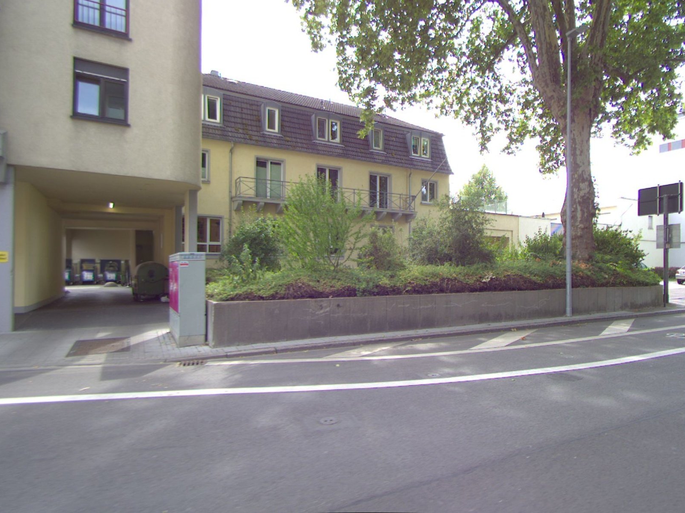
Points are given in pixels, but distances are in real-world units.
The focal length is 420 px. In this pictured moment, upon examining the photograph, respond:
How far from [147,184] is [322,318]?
23.0 feet

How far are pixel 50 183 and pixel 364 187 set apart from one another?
16767mm

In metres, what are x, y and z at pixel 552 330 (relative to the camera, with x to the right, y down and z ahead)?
(5.32, 1.80, 10.34)

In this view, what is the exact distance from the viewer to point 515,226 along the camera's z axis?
108 feet

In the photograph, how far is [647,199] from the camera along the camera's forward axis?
18269mm

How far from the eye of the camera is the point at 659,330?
32.4 feet

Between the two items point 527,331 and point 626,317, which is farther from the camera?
point 626,317

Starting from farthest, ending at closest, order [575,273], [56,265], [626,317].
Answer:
[56,265]
[575,273]
[626,317]

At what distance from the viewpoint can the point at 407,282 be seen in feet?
34.9

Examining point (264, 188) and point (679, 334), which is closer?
point (679, 334)

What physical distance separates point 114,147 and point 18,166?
6.77ft

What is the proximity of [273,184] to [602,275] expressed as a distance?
55.3 ft

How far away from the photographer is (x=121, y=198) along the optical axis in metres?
15.3

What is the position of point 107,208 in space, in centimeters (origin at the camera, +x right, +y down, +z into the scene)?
(-893, -176, 1679)

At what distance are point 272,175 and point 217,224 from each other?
13.5 feet

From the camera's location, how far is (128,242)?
33690 mm

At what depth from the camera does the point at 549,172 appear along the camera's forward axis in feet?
75.3

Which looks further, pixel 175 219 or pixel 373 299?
pixel 175 219

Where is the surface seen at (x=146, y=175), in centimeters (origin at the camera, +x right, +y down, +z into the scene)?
(-510, -202, 1143)

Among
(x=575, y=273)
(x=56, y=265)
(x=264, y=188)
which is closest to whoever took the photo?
(x=575, y=273)

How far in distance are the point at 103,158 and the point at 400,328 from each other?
8.43m

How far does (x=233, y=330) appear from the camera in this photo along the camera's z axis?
336 inches

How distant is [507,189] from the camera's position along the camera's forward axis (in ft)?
156
